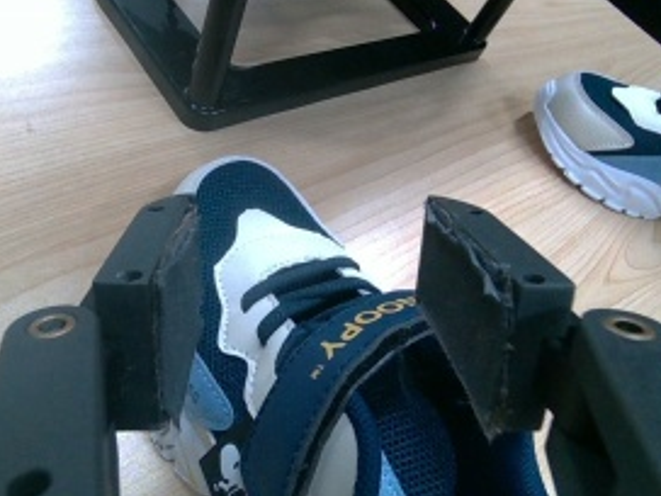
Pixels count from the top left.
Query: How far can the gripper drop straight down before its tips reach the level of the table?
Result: The drop is 4.4 inches.
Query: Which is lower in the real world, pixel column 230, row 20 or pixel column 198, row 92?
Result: It's pixel column 198, row 92.
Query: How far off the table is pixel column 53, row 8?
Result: Its height is 0.0 inches.
